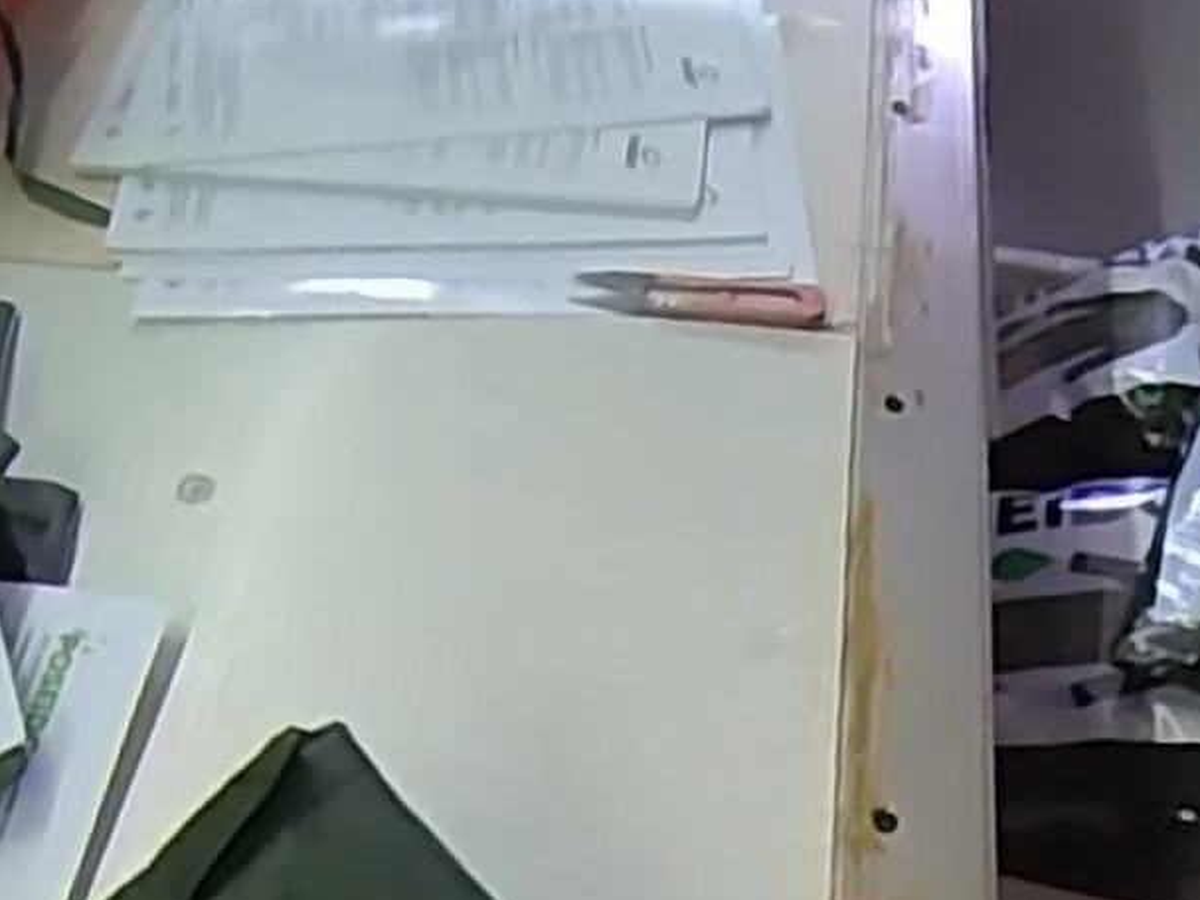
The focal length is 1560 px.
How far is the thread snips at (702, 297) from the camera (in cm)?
63.8
